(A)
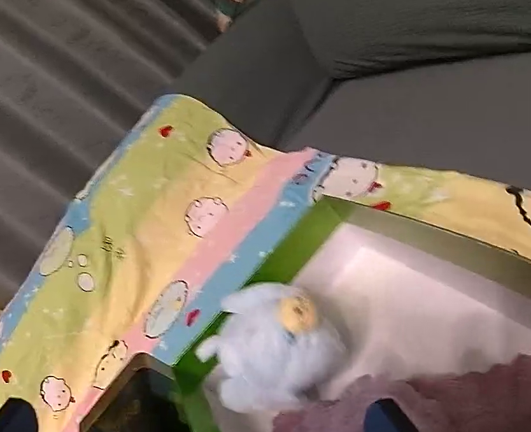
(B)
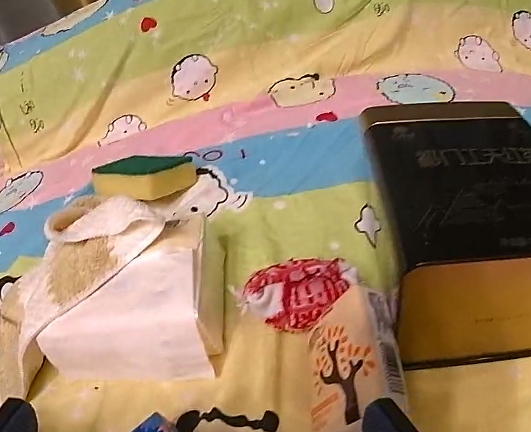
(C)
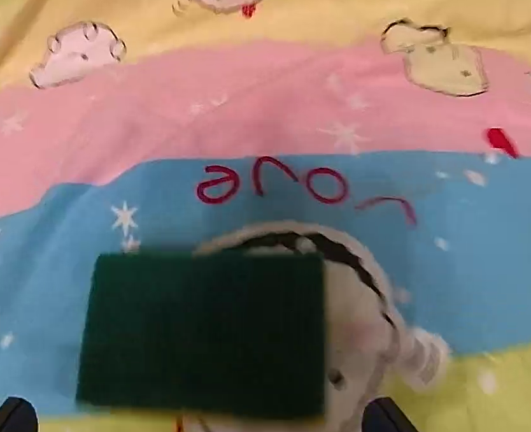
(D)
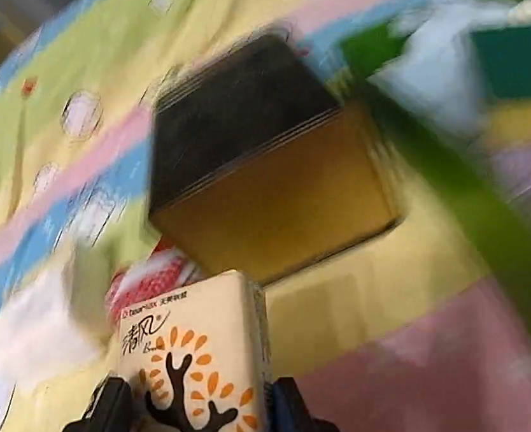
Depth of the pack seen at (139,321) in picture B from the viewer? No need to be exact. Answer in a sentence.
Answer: Judging by eye, the pack seen at (139,321) in picture B is 210 millimetres from the camera.
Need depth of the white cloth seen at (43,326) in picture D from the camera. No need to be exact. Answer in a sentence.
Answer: From the lens, the white cloth seen at (43,326) in picture D is about 253 millimetres away.
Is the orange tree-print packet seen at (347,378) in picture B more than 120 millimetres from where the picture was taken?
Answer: Yes.
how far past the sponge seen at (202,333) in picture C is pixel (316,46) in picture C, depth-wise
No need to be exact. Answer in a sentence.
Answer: Pixel (316,46) in picture C sits deeper in the scene than the sponge seen at (202,333) in picture C, by 129 millimetres.
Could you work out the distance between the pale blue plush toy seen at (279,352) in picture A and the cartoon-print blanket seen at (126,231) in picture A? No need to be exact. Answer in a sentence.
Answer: Between the pale blue plush toy seen at (279,352) in picture A and the cartoon-print blanket seen at (126,231) in picture A, the distance is 483 millimetres.
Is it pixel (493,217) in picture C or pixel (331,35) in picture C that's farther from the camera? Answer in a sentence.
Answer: Measured from the camera, the farther of pixel (493,217) in picture C and pixel (331,35) in picture C is pixel (331,35) in picture C.
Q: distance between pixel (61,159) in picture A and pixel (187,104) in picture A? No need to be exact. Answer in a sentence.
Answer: In the real scene, pixel (61,159) in picture A and pixel (187,104) in picture A are separated by 549 millimetres, point to point.
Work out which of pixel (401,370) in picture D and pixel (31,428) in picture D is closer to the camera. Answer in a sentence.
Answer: For pixel (401,370) in picture D versus pixel (31,428) in picture D, closer to the camera is pixel (401,370) in picture D.
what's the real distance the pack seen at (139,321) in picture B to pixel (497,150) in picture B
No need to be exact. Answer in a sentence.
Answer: A straight line from the pack seen at (139,321) in picture B to pixel (497,150) in picture B would be 230 millimetres long.
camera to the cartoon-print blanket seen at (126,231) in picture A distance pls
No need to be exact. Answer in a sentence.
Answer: The range from the camera to the cartoon-print blanket seen at (126,231) in picture A is 644 millimetres.
